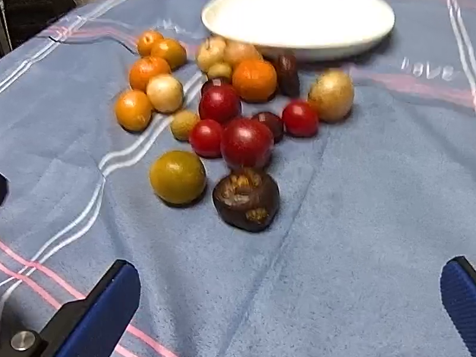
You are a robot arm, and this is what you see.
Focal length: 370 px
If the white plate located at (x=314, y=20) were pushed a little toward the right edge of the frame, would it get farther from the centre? Yes.
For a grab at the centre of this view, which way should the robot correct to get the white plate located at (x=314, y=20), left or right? Right.
